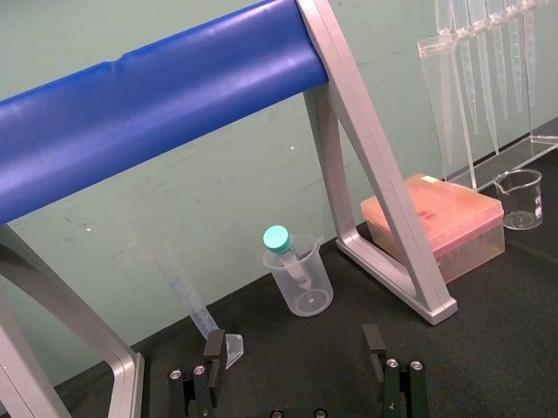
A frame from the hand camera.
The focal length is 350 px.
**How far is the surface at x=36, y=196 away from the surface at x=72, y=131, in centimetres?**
The segment joining the surface at x=36, y=196 and the surface at x=72, y=131 has a length of 5.0cm.

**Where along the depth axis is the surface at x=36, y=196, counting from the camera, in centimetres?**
The range from the camera to the surface at x=36, y=196 is 22.8cm.

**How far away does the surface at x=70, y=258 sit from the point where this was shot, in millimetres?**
Measured from the camera, the surface at x=70, y=258 is 645mm away.

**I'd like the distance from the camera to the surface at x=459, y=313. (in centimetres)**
In camera coordinates, the surface at x=459, y=313 has a depth of 27.0cm.

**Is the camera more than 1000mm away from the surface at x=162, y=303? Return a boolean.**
false

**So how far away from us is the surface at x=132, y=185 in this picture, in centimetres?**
Measured from the camera, the surface at x=132, y=185 is 62.6cm away.

